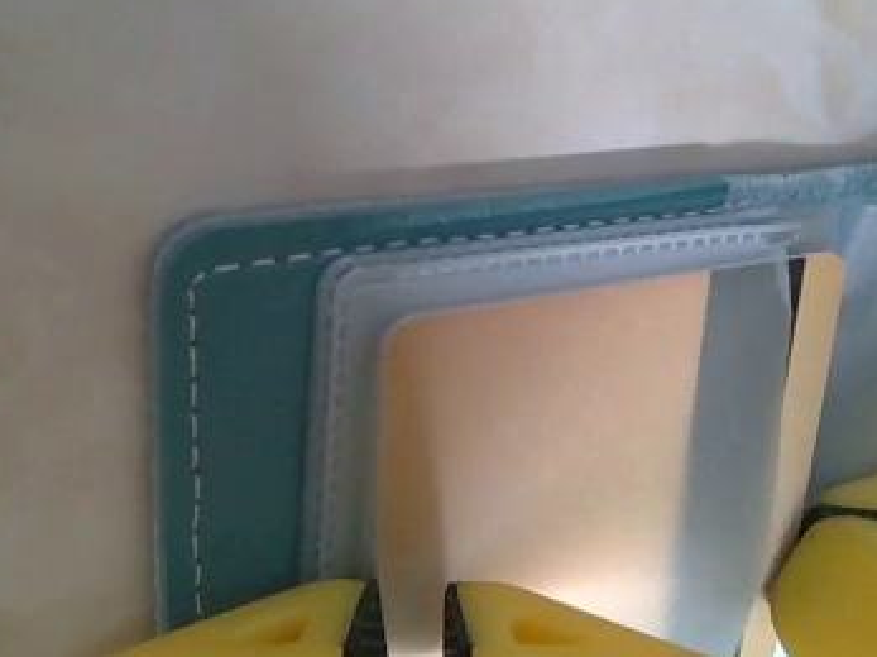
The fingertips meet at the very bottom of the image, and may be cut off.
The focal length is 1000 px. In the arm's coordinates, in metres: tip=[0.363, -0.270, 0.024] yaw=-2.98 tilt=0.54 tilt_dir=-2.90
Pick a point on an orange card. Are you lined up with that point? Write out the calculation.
Orange card: at (544, 458)
Spot straight below the gripper: (396, 611)
Offset right in the image ≈ 0.016 m
Offset up in the image ≈ 0.013 m
Image right, in the arm's axes = (cos(yaw), sin(yaw)) = (cos(-2.98), sin(-2.98)) = (-0.987, -0.161)
Image up, in the arm's axes = (-sin(yaw), cos(yaw)) = (0.161, -0.987)
Move = offset right × image right + offset up × image up = 0.016 × (-0.987, -0.161) + 0.013 × (0.161, -0.987) = (-0.014, -0.015) m
Target = tip + move = (0.363, -0.270) + (-0.014, -0.015) = (0.349, -0.285) m
Length of the move = √((-0.014)² + (-0.015)²) = 0.021 m
Lined up (within 0.02 m)? 0.021 ≥ 0.02, so no
